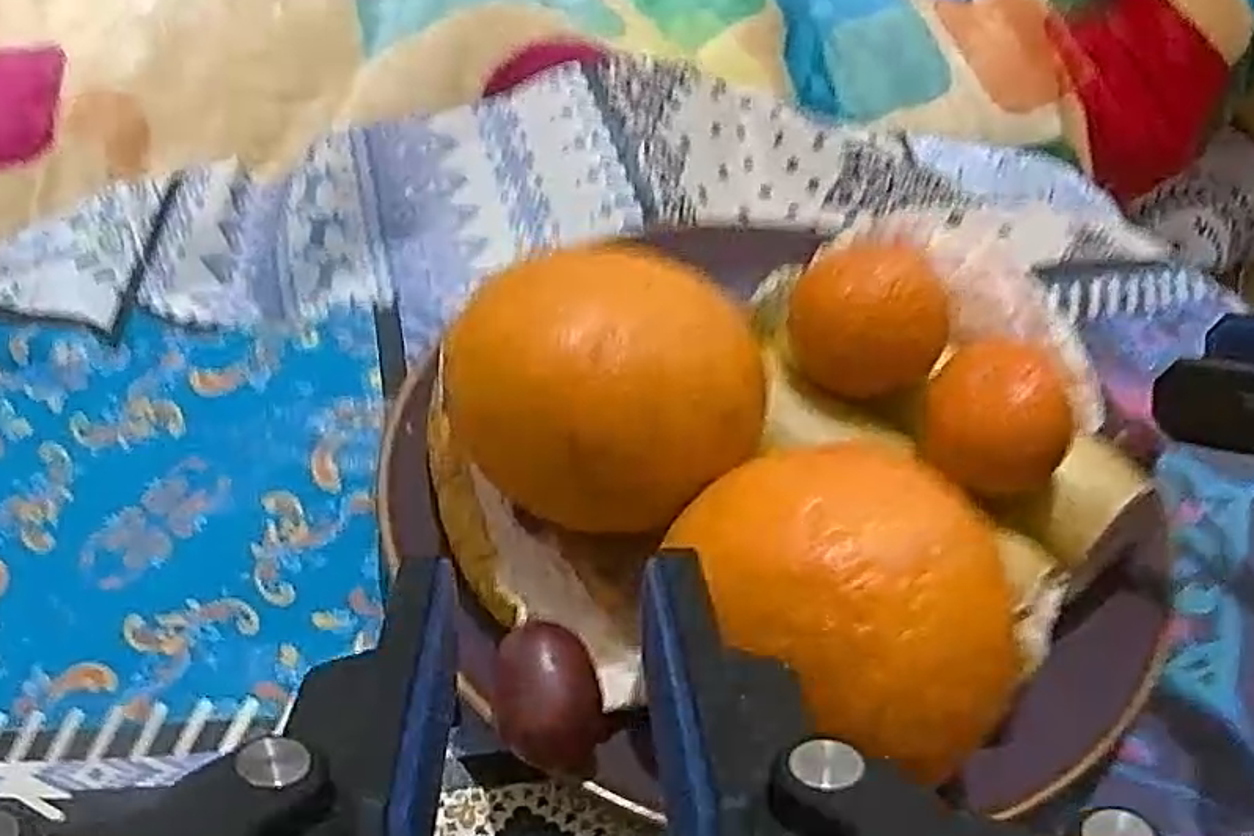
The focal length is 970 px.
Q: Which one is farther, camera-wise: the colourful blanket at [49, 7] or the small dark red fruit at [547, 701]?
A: Out of the colourful blanket at [49, 7] and the small dark red fruit at [547, 701], the one further from the camera is the colourful blanket.
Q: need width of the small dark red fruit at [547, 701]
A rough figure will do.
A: For the small dark red fruit at [547, 701], the width is 2 cm.
